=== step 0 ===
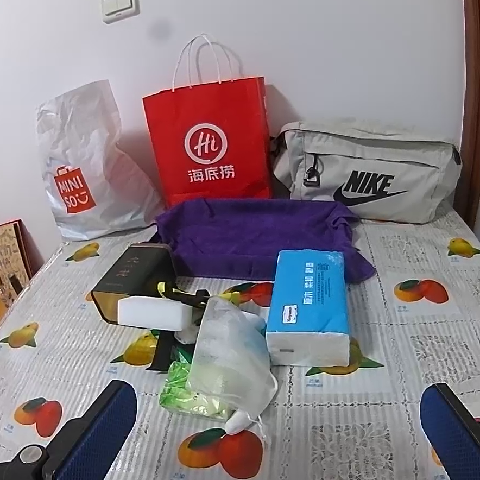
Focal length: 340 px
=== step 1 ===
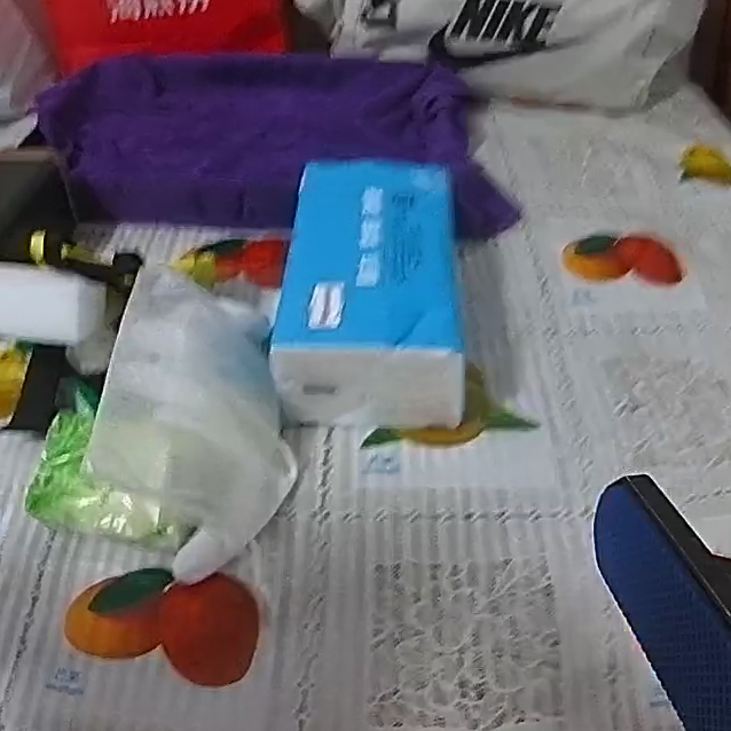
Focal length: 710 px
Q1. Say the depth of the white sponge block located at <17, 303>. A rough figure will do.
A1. Somewhere near 33 centimeters.

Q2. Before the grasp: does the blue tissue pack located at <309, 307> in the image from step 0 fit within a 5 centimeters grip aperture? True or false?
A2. false

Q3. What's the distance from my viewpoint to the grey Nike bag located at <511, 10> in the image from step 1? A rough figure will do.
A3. 55 centimeters.

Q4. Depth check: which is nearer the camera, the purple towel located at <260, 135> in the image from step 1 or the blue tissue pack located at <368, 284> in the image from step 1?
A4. That's the blue tissue pack.

